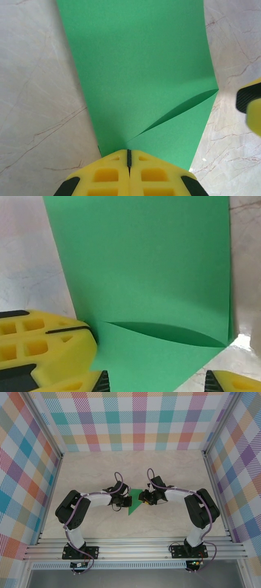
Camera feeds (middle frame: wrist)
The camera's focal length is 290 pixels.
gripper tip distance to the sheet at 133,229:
6 cm
